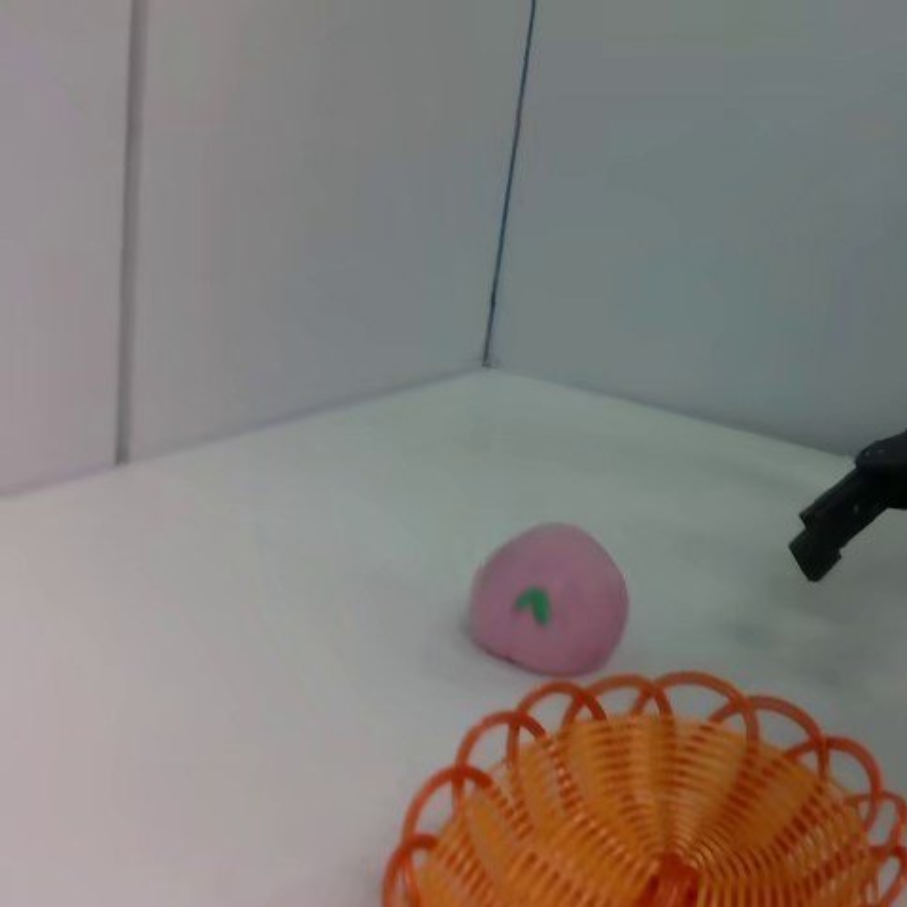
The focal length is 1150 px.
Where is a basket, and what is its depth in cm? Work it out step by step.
Location: (637, 807)
Edge pixels: (420, 789), (883, 789)
Size in pixels = 883 − 420 = 463 px
Real size ≈ 12.5 cm
Distance from the camera = focal length × real size ÷ size in pixels = 1150 × 12.5 ÷ 463 = 31.0 cm
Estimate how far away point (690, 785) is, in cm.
35.4
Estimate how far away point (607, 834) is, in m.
0.332
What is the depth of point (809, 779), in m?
0.339
